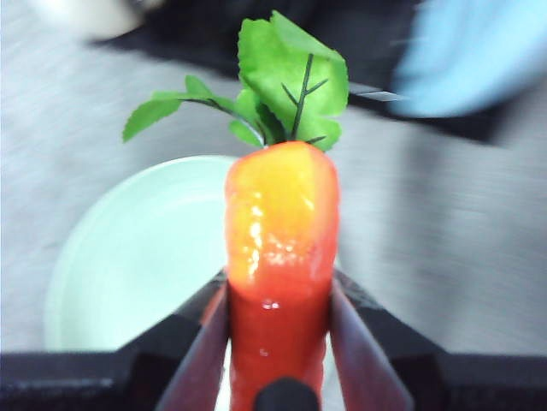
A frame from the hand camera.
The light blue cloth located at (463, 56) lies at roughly 0.188 metres from the camera.
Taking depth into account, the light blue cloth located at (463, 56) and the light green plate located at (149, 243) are 0.245 metres apart.
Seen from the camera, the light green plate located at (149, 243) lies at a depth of 0.303 metres.
